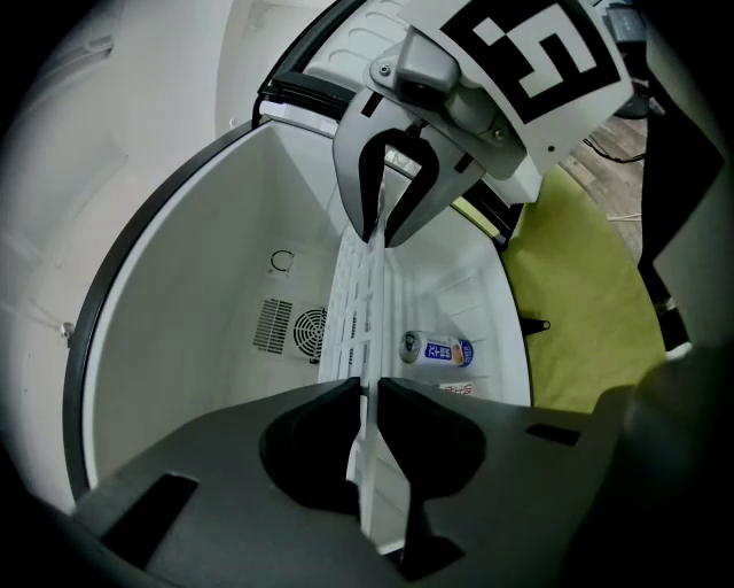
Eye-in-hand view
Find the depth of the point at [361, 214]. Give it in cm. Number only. 13
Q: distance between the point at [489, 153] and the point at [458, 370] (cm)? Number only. 32
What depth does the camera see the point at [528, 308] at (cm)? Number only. 25
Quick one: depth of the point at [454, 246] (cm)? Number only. 32
